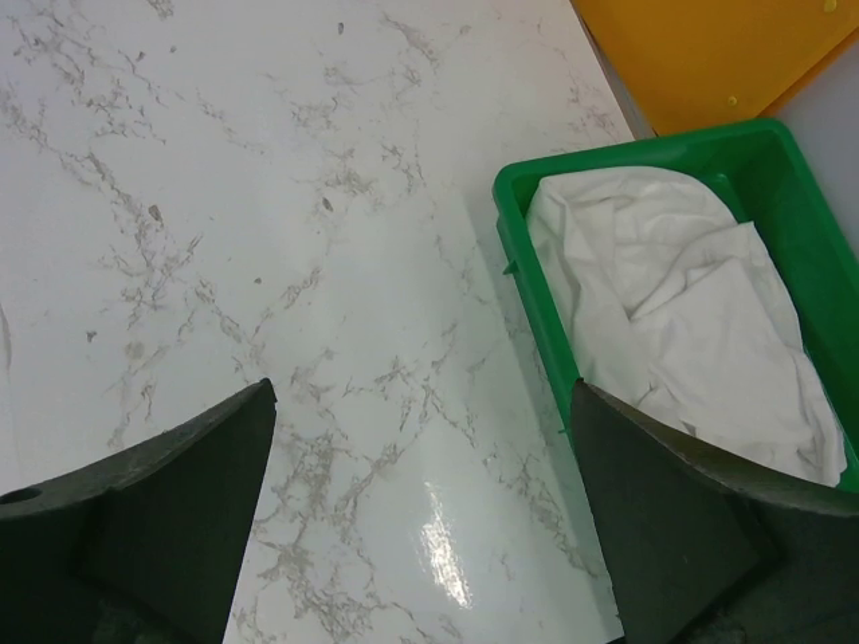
**To get my fingers lined up with the white t-shirt near <686, 309>, which way and how far do I move sideways?**
194 mm right to line up with the white t-shirt near <686, 309>.

**tcp to the green bin near <516, 201> along the approach axis, how far**
216 mm in the pointing direction.

**how far left or right do the fingers have to go to be in line with the green bin near <516, 201>**
Close to 65 mm right.

**How far is the white t-shirt near <686, 309> from where the picture was taken?**
Close to 382 mm.

